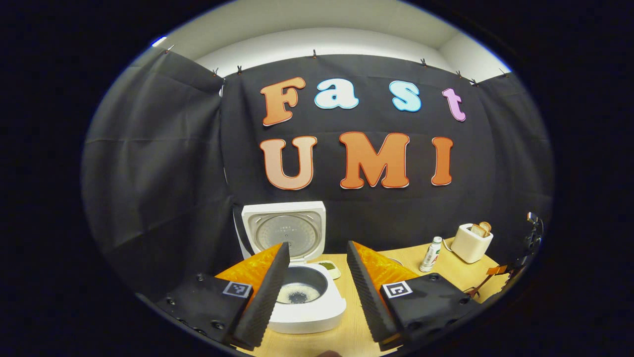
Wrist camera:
camera to the white rice cooker at (x=307, y=297) distance pls
(in mm) Tell me briefly.
Answer:
Looks like 404 mm.
Is the surface at (x=277, y=71) nearer than 500 mm to the camera or not? Answer yes or no.
Answer:
No
I'd like to know the distance between the white rice cooker at (x=307, y=297) and the surface at (x=226, y=239). (in mm) Tell me briefly.
Answer:
Estimated: 687 mm.
closest to cam between the surface at (x=263, y=292) and the surface at (x=322, y=296)? Tell me briefly.
Answer:
I'd say the surface at (x=263, y=292).
